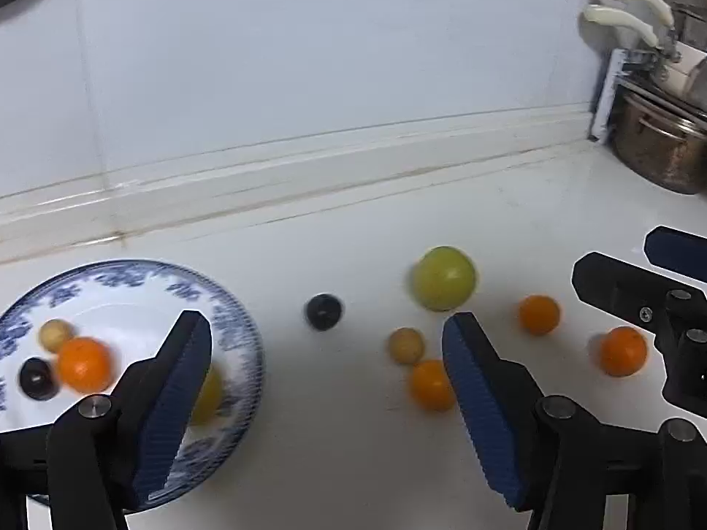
Prompt: The yellow-green fruit near (442,277) width (centimetres)? Answer in JSON.
Response: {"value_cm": 5}

Prompt: Between the blue-patterned plate near (126,303) and the yellow-green fruit near (442,277), how far is it (centimetres)? Answer in JSON.
Response: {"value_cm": 25}

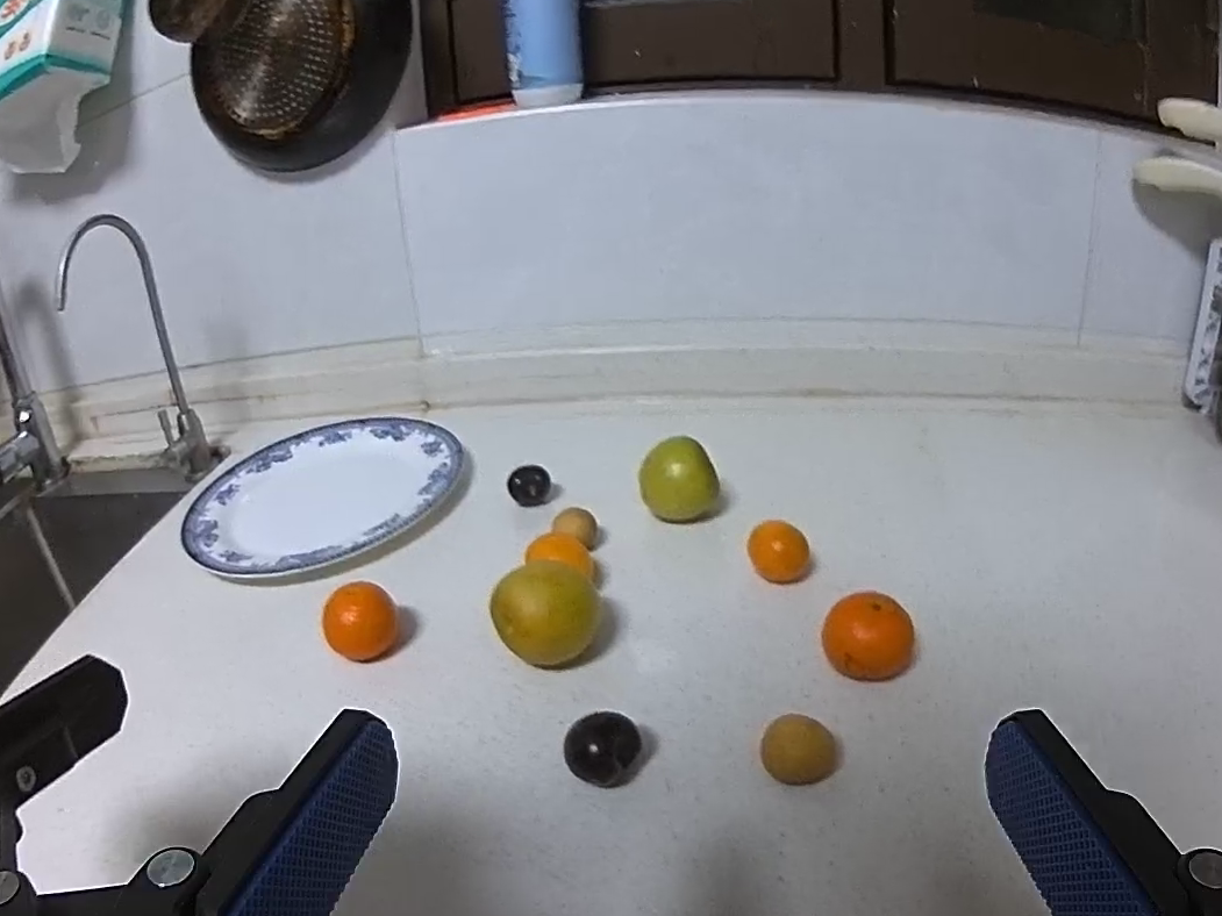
Prompt: The small dark fruit near (607,743) width (centimetres)? Answer in JSON.
Response: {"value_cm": 3}

Prompt: Between the blue-rimmed plate near (322,495) and the small dark fruit near (607,743), how far is it (centimetres)? Answer in JSON.
Response: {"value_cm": 34}

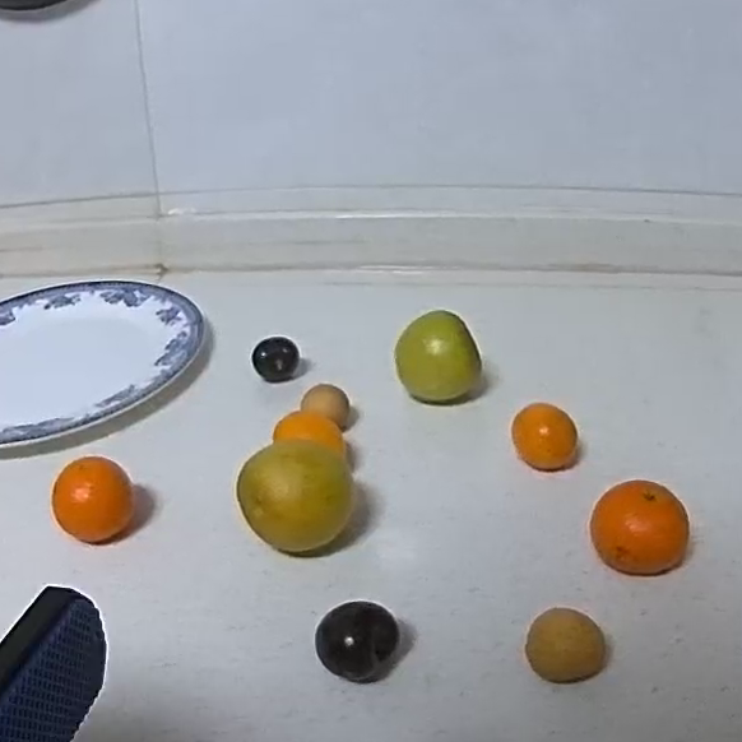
Prompt: Between the green fruit near (434,352) and the blue-rimmed plate near (45,363), how far is it (centimetres)? Answer in JSON.
Response: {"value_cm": 27}

